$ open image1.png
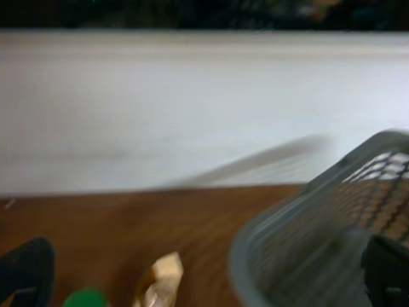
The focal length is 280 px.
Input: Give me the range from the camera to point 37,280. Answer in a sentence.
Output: The distance from the camera to point 37,280 is 3.5 inches.
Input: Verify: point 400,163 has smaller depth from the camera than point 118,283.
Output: Yes.
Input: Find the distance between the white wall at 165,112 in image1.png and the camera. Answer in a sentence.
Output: Looking through the camera, the white wall at 165,112 in image1.png is about 23.0 inches away.
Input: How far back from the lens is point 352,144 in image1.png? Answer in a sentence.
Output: The estimated depth of point 352,144 in image1.png from the camera is 26.4 inches.
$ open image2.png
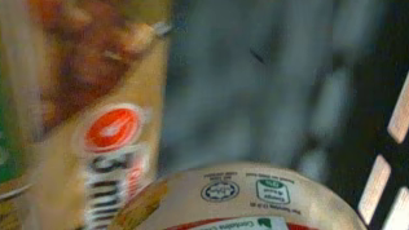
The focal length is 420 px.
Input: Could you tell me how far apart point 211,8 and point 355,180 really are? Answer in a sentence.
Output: The distance from point 211,8 to point 355,180 is 4.5 inches.
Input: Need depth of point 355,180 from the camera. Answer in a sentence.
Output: The depth of point 355,180 is 8.3 inches.
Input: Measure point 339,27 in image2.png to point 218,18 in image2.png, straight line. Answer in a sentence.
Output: As the crow flies, point 339,27 in image2.png to point 218,18 in image2.png is 2.1 inches.
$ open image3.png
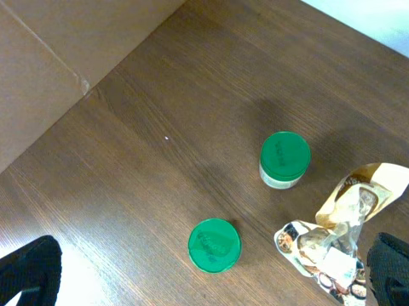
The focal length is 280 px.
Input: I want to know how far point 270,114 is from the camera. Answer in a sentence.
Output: From the viewpoint of this photo, point 270,114 is 18.9 inches away.
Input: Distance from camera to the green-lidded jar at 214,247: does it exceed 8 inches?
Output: Yes.
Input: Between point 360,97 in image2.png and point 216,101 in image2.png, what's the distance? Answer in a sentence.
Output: The 3D distance between point 360,97 in image2.png and point 216,101 in image2.png comes to 2.7 inches.
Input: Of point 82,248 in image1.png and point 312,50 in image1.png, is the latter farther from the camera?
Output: No.
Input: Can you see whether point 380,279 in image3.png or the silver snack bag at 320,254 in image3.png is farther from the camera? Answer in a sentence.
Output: Between point 380,279 in image3.png and the silver snack bag at 320,254 in image3.png, the more distant from the lens is the silver snack bag at 320,254 in image3.png.
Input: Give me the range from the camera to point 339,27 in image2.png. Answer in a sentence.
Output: The depth at point 339,27 in image2.png is 7.1 inches.
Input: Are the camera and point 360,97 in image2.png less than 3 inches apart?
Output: No.
